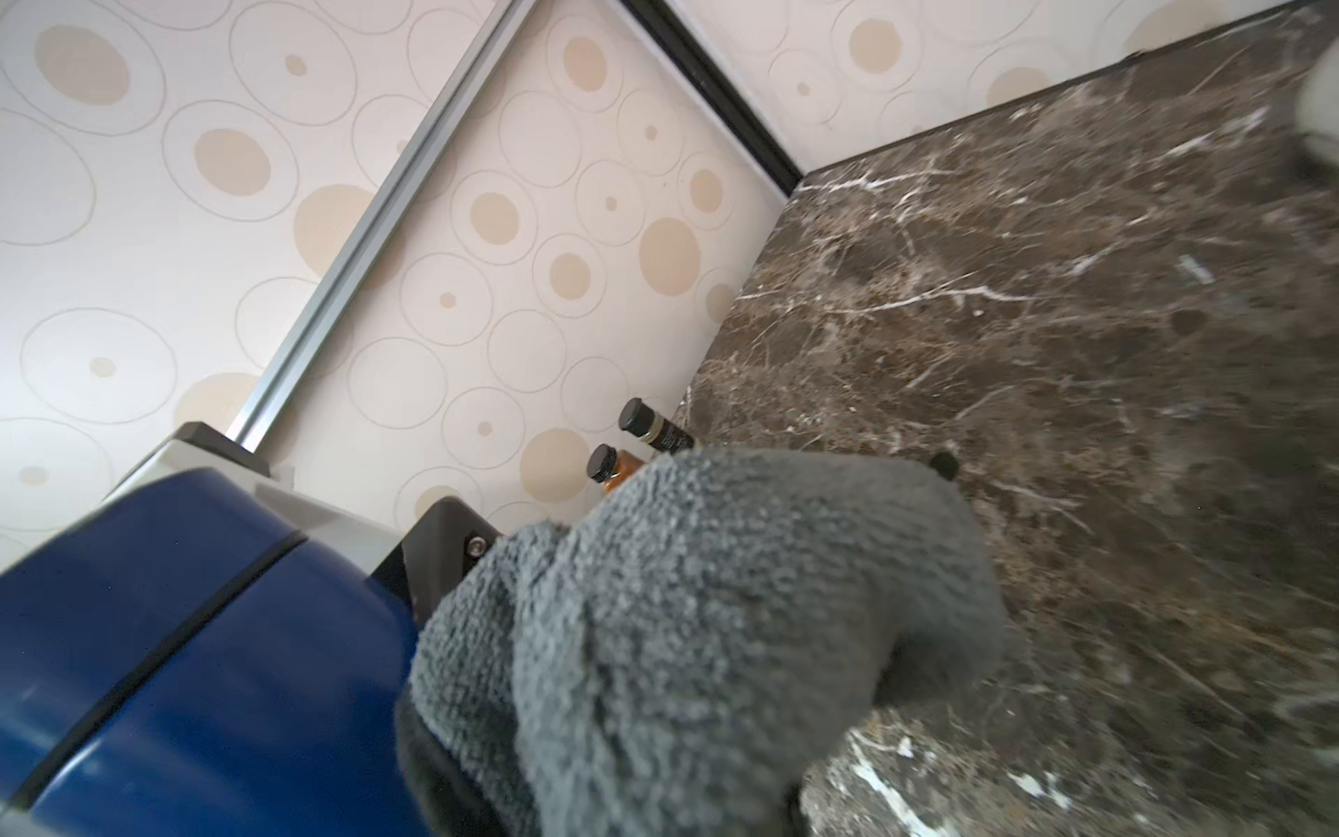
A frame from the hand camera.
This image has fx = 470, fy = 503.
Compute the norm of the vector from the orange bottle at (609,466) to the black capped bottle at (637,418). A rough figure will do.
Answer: My estimate is 6 cm.
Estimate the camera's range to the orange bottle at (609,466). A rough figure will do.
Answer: Roughly 54 cm from the viewpoint.
